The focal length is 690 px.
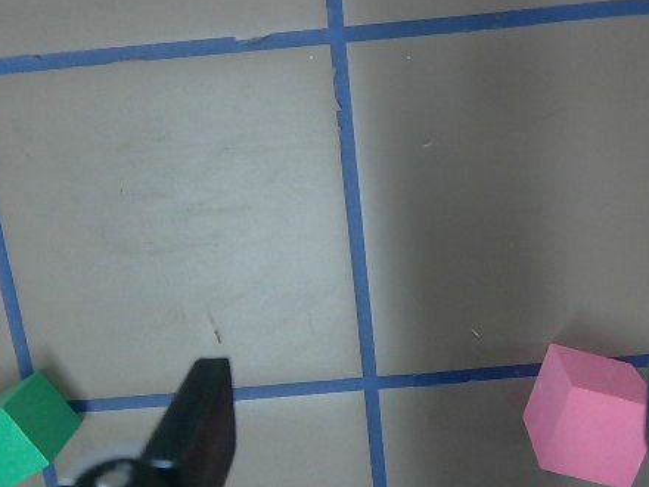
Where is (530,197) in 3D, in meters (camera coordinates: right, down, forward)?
(0.133, -0.030, 0.436)

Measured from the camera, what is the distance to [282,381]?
1.610ft

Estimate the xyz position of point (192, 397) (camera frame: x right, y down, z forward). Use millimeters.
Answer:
(-24, 28, 129)

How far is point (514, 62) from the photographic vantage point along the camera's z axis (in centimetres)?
41.3

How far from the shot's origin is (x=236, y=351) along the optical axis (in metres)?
0.487

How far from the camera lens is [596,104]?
0.415 metres

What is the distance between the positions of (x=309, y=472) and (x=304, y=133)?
245mm

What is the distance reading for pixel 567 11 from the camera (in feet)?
1.316

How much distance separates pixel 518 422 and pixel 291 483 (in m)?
0.169

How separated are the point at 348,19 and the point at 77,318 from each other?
27.1 cm

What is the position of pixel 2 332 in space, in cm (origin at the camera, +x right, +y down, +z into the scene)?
(-22.0, 6.0, 50.0)

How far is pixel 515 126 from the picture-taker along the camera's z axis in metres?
0.424

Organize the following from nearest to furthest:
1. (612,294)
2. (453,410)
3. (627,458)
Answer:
(627,458) < (612,294) < (453,410)

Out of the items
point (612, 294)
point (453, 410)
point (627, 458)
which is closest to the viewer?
point (627, 458)

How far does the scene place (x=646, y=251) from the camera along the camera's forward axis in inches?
17.31

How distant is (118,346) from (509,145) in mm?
297

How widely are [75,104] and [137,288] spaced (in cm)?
12.7

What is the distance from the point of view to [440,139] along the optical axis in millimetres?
431

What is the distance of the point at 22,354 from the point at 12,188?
11.8 cm

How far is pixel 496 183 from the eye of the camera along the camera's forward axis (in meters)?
0.436

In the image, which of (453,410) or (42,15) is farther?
(453,410)

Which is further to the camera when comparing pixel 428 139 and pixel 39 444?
pixel 39 444
